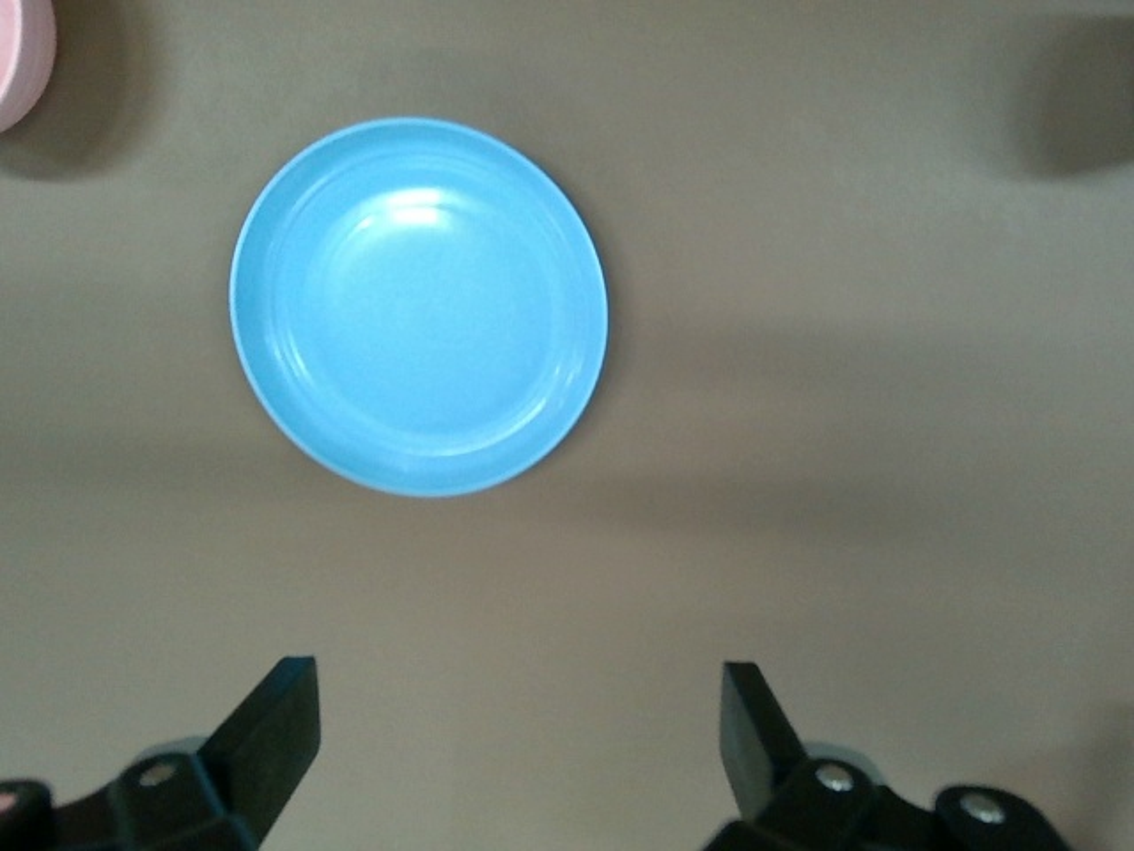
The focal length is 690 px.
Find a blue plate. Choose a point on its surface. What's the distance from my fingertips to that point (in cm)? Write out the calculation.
Where the fingertips would meet: at (526, 678), depth ≈ 16.4 cm
Blue plate: at (419, 293), depth ≈ 37.4 cm
Ahead = object depth − fingertip depth = 37.4 − 16.4 = 21.0 cm
Right of the fingertips ≈ -7.2 cm
Down from the fingertips ≈ -13.3 cm
Total distance = √(ahead² + right² + down²) = √(21.0² + (-7.2)² + (-13.3)²) = 25.9 cm
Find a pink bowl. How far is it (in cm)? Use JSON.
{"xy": [38, 36], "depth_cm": 30.7}
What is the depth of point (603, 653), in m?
0.448
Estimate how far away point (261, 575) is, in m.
0.428
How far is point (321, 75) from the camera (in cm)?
34.9
